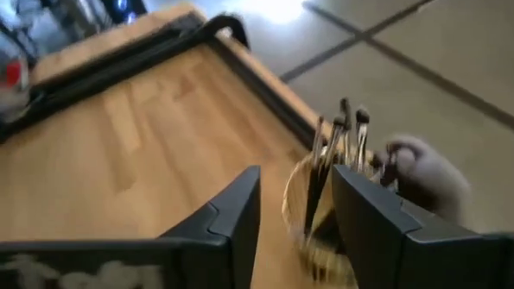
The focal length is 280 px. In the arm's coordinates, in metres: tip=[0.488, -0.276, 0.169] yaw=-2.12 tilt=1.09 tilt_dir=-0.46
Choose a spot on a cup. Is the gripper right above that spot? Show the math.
Cup: at (321, 224)
Spot straight below the gripper: (317, 257)
Error right in the picture ≈ 0.005 m
Error up in the picture ≈ 0.015 m
Picture right, in the arm's axes = (cos(yaw), sin(yaw)) = (cos(-2.12), sin(-2.12)) = (-0.522, -0.853)
Picture up, in the arm's axes = (-sin(yaw), cos(yaw)) = (0.853, -0.522)
Move = error right × picture right + error up × picture up = 0.005 × (-0.522, -0.853) + 0.015 × (0.853, -0.522) = (0.010, -0.012) m
Target = tip + move = (0.488, -0.276) + (0.010, -0.012) = (0.498, -0.288) m
Length of the move = √(0.010² + (-0.012)²) = 0.016 m
Lined up (within 0.02 m)? 0.016 < 0.02, so yes
